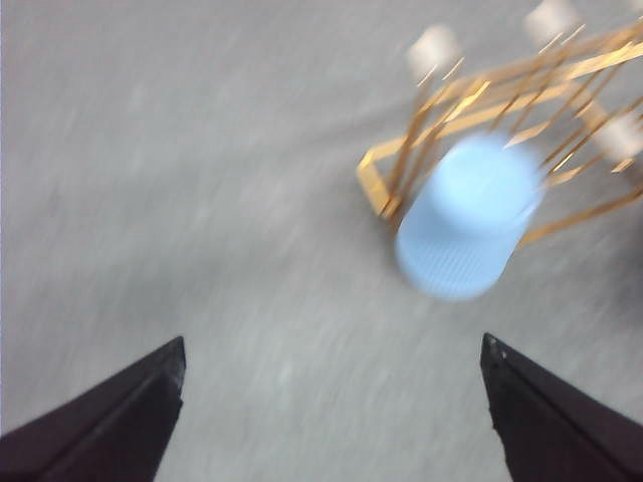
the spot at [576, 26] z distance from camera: 48.4 cm
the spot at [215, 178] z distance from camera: 41.6 cm
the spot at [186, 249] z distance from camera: 39.4 cm
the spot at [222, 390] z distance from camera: 35.8 cm
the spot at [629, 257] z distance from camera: 39.9 cm
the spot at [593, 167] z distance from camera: 42.7 cm
